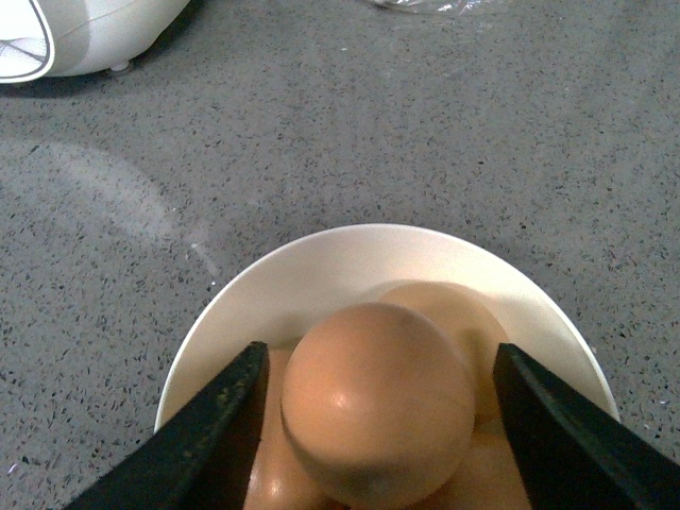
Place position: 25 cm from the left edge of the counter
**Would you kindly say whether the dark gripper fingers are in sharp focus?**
No, the gripper fingers look blurry.

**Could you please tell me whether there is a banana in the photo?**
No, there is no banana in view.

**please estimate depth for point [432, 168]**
About 21.4 cm.

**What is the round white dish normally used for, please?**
Holding or serving food.

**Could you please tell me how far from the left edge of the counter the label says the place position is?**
25 cm

